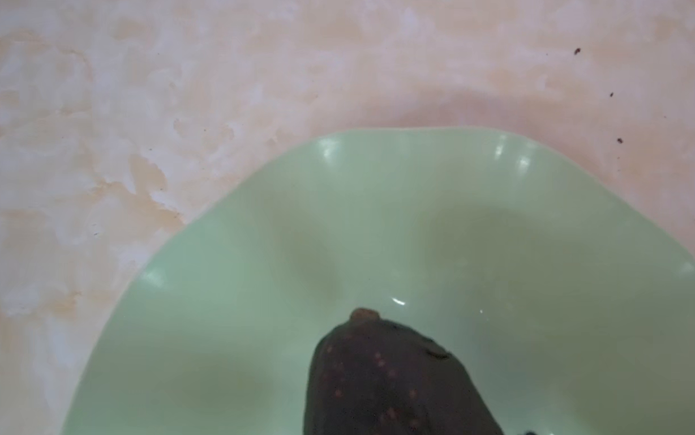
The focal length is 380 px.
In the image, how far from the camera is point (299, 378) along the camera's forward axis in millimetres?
174

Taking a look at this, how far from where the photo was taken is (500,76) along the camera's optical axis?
20.5 centimetres

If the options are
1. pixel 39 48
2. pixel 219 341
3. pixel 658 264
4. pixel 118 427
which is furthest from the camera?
pixel 39 48

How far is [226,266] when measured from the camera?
0.148 meters

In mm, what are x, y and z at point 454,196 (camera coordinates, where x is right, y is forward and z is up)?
(42, 142, 7)

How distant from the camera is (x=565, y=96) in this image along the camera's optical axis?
0.638 ft

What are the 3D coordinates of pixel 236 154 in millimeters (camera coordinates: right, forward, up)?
(-57, 224, 31)

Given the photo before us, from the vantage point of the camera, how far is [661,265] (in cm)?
10.9

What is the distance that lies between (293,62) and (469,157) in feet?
0.456

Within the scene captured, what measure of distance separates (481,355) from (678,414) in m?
0.074

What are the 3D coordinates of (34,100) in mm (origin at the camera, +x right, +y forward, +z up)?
(-176, 260, 62)

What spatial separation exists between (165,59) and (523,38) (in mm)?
209

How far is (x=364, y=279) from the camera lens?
0.553 ft

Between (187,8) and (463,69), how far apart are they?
0.172 meters

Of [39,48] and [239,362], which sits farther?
[39,48]

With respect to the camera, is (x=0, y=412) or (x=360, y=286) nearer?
(x=360, y=286)

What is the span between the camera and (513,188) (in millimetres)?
132

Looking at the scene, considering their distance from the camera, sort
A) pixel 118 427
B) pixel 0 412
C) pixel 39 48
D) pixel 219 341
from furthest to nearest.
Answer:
pixel 39 48, pixel 0 412, pixel 219 341, pixel 118 427

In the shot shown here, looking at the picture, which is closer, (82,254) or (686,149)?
(686,149)

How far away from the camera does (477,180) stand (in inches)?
5.35

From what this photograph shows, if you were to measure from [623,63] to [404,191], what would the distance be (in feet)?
0.513

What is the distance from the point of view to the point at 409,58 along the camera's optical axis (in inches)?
8.66

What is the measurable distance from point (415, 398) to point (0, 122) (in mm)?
292
